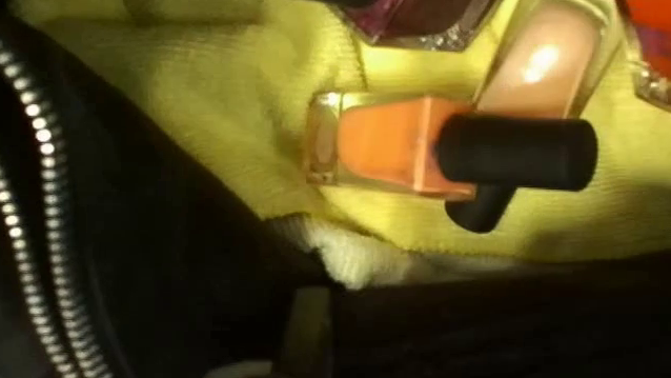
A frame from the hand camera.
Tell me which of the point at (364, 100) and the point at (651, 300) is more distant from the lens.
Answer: the point at (364, 100)
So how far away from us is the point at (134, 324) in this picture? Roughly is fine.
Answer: 0.15m
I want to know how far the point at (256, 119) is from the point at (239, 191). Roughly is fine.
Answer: 0.02m
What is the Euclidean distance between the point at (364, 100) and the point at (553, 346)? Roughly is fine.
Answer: 0.08m
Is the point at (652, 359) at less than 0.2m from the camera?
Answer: yes
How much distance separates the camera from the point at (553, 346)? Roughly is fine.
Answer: 0.17m
